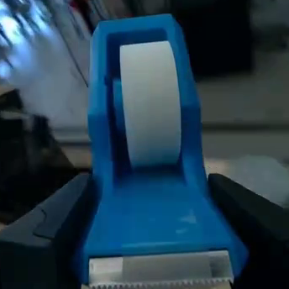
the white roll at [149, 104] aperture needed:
1.9cm.
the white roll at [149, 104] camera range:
9.3cm.
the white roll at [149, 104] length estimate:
4.4cm.
